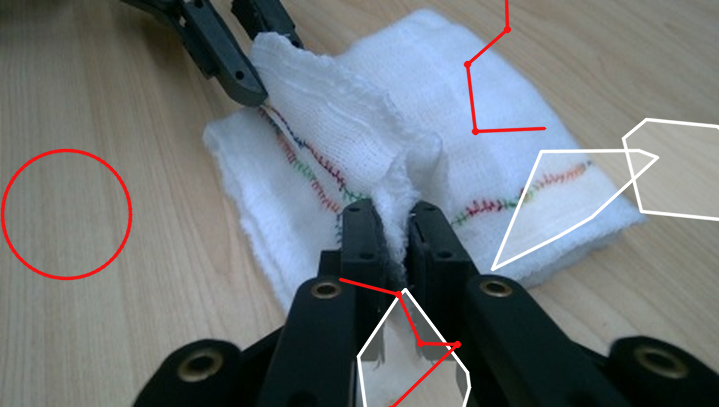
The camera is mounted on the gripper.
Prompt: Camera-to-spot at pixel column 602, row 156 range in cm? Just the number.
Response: 17.7

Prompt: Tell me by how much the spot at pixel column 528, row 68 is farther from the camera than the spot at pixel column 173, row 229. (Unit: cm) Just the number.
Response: 5.4

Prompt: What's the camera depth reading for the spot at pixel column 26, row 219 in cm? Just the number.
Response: 16.1

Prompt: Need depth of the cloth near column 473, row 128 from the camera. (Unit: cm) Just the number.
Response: 14.2

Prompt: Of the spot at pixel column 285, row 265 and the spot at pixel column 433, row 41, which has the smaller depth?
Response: spot at pixel column 285, row 265

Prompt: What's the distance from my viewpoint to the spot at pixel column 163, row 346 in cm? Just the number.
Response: 13.2

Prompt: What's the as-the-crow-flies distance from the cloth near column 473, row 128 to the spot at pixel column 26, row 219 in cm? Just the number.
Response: 19.5

